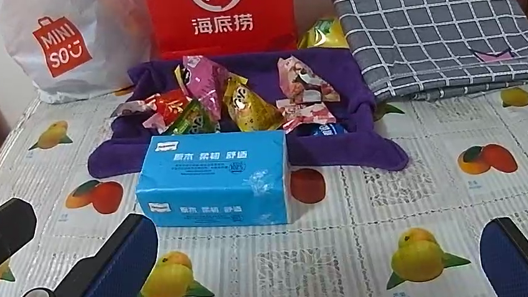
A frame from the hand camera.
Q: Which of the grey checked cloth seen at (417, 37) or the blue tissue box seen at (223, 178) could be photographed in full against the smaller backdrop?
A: the blue tissue box
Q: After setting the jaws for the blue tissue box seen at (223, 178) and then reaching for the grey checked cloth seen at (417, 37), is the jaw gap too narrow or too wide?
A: too narrow
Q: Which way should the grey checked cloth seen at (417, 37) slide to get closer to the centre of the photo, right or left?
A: left
